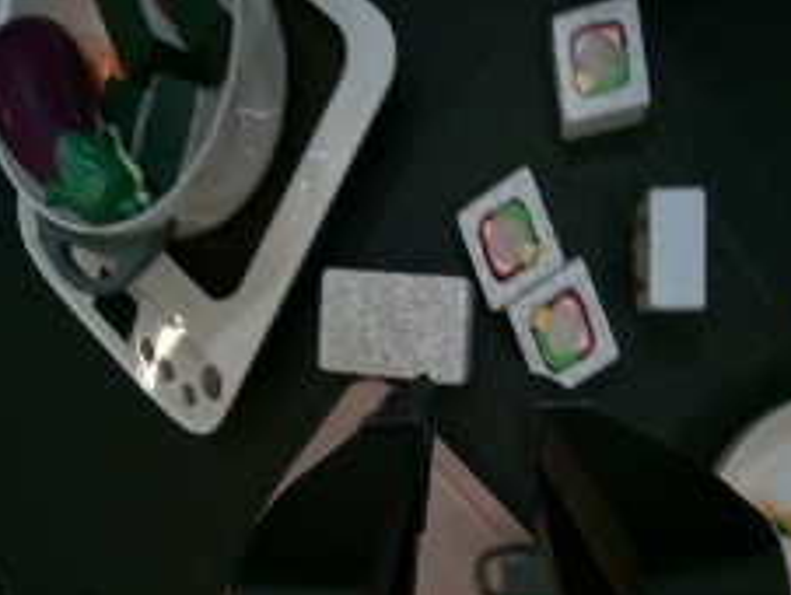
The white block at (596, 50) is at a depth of 24 centimetres.
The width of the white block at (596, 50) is 4 centimetres.
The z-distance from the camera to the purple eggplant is 20 centimetres.
